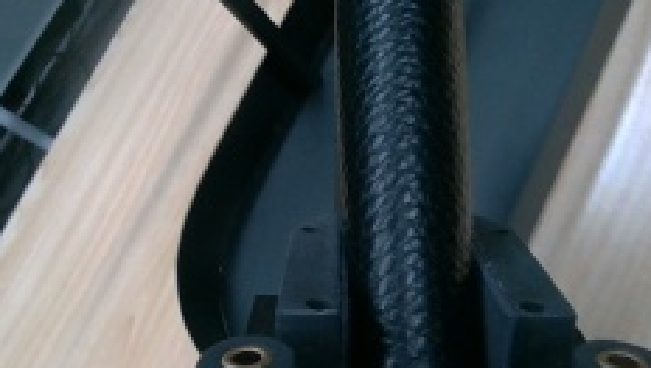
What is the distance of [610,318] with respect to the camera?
0.659 ft

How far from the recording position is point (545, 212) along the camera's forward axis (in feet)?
0.755

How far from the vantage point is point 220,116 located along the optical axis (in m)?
0.363

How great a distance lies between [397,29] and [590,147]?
16.1 cm

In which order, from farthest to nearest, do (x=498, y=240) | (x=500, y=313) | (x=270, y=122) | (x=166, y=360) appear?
(x=270, y=122), (x=166, y=360), (x=498, y=240), (x=500, y=313)

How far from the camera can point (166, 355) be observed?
11.80 inches

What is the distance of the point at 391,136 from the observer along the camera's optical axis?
0.094 metres

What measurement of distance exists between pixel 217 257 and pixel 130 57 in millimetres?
215

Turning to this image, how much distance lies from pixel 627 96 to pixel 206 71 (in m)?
0.250

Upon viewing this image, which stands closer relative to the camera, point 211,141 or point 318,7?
point 318,7

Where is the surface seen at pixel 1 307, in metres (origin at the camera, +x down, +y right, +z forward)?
(0.081, -0.212, 0.394)

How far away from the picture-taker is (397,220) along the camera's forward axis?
0.294ft

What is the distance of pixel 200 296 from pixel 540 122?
0.167 meters

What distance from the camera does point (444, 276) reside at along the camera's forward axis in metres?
0.087

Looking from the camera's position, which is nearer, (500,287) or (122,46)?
(500,287)

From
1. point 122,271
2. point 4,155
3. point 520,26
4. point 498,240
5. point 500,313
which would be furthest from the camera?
point 4,155

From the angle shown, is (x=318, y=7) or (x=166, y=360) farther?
(x=318, y=7)

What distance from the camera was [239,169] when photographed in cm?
30.6

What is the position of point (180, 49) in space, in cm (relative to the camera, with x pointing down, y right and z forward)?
(-9.0, -9.7, 41.7)

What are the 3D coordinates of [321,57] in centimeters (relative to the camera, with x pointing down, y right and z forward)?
(-6.8, -0.2, 33.4)

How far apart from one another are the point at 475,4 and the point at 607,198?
124 millimetres

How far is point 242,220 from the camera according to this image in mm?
309

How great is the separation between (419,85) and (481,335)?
39 mm
